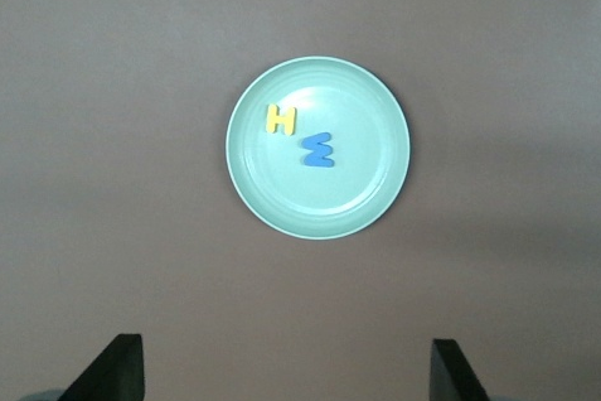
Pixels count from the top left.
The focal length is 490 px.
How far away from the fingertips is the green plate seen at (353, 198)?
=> 39.4 cm
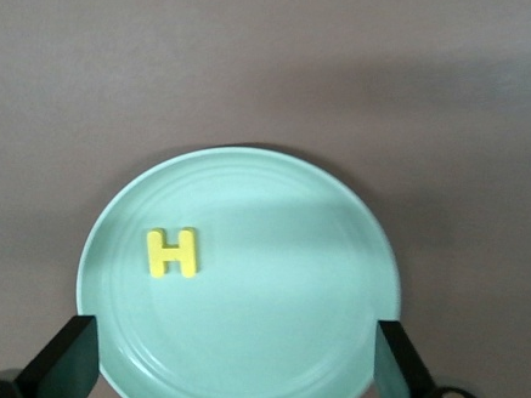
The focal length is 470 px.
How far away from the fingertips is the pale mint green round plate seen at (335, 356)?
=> 17.1 cm
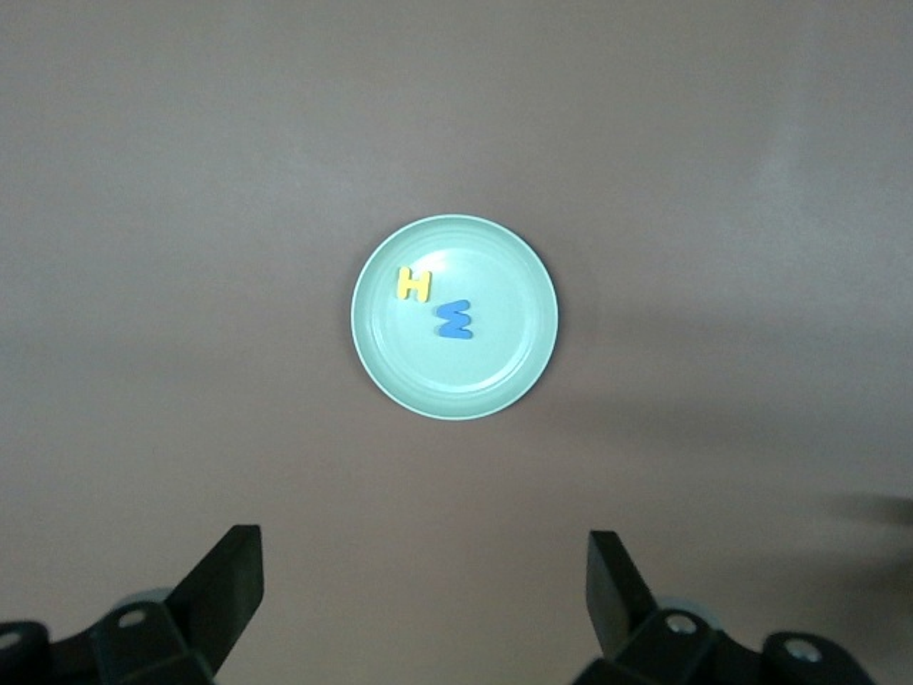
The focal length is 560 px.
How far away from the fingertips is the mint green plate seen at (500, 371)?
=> 39.9 cm
